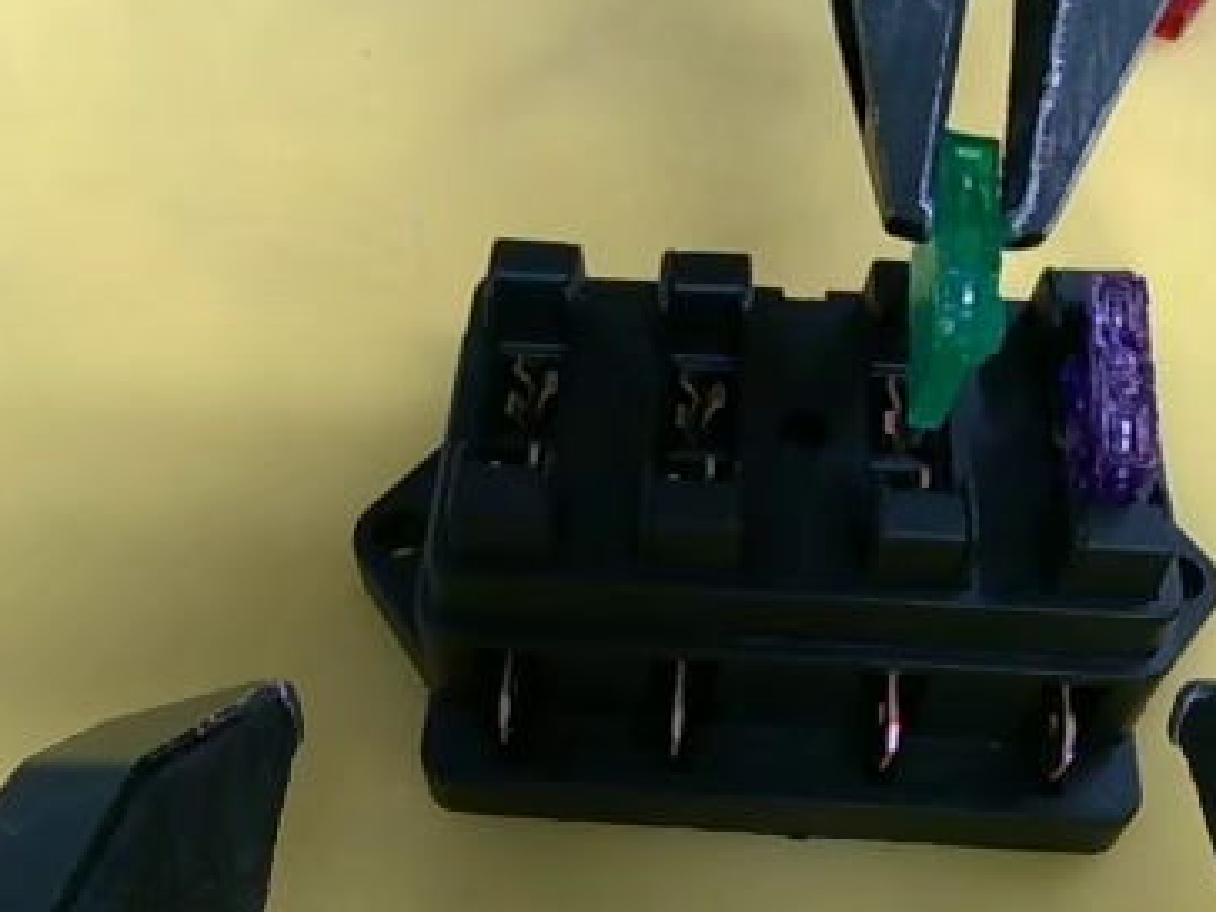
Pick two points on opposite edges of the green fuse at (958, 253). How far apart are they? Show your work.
True size ≈ 2.0 cm
Endpoints: (953, 407), (962, 136)
Size in the image = √((962 − 953)² + (407 − 136)²) = 271 px
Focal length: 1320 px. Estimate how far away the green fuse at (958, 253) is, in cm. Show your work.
Distance = focal length × true size / size in the image = 1320 × 2.0 / 271 = 9.7 cm
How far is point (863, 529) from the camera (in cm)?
10.5
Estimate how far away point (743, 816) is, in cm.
11.6
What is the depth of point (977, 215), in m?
0.095
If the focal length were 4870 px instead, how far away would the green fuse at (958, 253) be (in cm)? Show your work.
Distance = focal length × true size / size in the image = 4870 × 2.0 / 271 = 35.9 cm
